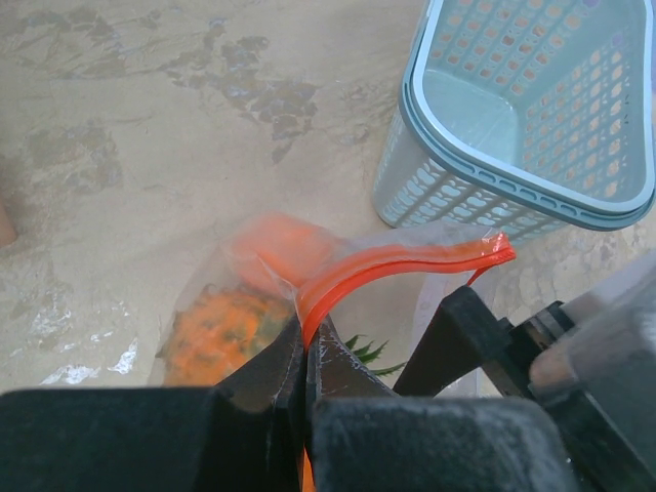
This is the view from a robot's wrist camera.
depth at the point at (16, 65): 15.7 in
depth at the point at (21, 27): 16.3 in
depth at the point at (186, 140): 16.0 in
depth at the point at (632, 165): 12.0 in
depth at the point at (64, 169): 14.6 in
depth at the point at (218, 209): 15.3 in
